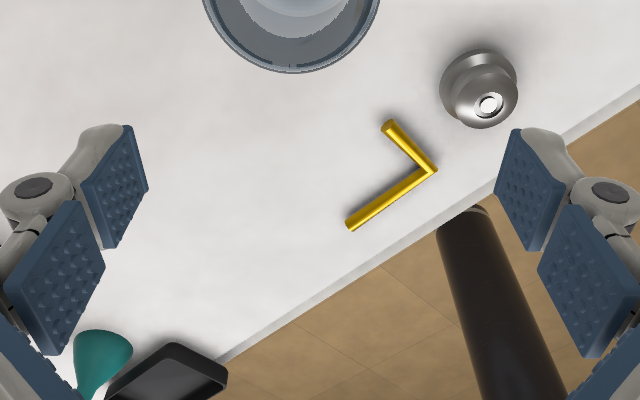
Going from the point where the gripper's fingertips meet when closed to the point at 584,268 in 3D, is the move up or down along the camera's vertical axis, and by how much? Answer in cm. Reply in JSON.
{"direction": "down", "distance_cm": 2.7}

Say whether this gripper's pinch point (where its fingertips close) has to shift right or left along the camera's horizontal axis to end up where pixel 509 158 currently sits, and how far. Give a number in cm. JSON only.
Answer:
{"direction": "right", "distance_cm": 5.3}

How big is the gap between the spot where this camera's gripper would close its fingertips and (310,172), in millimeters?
217

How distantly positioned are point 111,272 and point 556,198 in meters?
0.40

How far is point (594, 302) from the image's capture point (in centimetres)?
9.5

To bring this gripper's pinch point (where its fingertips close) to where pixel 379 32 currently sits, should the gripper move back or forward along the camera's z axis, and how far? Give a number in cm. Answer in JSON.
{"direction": "forward", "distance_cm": 15.2}

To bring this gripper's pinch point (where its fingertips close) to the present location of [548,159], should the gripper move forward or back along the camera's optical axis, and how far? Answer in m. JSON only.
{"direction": "back", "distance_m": 0.021}

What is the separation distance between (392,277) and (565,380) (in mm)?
1079

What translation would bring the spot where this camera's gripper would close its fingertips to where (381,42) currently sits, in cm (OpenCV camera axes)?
(3.8, -8.6, 15.6)

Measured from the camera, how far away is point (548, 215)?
11.6cm

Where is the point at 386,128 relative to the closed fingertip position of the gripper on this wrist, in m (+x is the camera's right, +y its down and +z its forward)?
(0.045, -0.037, 0.183)

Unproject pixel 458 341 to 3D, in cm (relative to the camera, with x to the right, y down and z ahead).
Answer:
(56.7, 58.0, 193.0)

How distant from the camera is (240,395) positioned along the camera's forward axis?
2184 mm

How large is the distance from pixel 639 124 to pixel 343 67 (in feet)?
4.39

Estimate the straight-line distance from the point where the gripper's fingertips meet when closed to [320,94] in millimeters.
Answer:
187

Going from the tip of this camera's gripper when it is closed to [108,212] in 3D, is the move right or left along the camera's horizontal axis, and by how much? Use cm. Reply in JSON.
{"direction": "left", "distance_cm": 5.4}

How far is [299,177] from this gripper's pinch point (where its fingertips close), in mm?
220

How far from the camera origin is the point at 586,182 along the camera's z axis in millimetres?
111

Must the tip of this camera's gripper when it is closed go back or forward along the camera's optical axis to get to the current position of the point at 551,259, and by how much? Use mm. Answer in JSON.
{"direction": "back", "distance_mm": 28}

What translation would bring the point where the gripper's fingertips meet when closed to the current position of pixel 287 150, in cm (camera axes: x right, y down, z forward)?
(-2.4, -2.4, 20.5)
